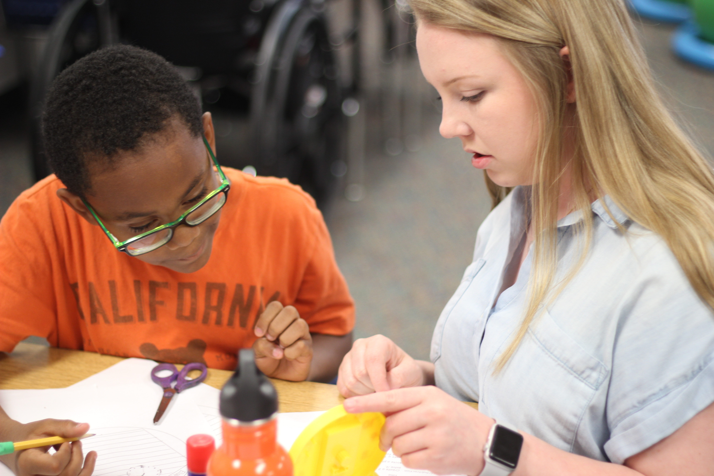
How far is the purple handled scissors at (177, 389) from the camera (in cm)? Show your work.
Opposite edges: (153, 419), (206, 370)
Actual size across the line of sight ≈ 10.7 cm
Size in pixels = √((206 - 153)² + (419 - 370)²) = 72 px
Focal length ≈ 630 px
Depth = focal length × actual size / size in pixels = 630 × 10.7 / 72 = 93.6 cm
